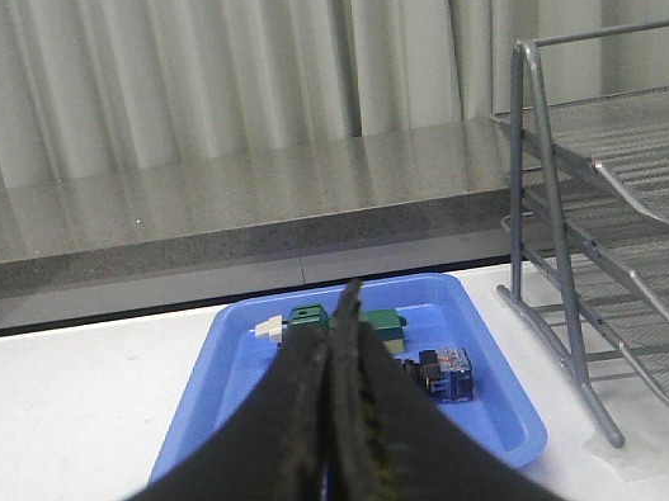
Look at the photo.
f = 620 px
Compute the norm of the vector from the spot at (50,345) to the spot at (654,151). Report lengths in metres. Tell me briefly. Straight-line distance, the spot at (50,345) to the spot at (654,151): 0.664m.
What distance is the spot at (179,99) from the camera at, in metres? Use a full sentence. Measured from the camera, the spot at (179,99) is 1.283m away.
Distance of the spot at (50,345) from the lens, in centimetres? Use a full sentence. The spot at (50,345) has a depth from the camera of 73.8cm.
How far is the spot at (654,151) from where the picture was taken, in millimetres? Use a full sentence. In camera coordinates, the spot at (654,151) has a depth of 504mm.
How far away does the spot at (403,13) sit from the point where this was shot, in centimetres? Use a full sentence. The spot at (403,13) is at a depth of 121.3cm.
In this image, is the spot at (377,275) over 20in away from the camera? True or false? true
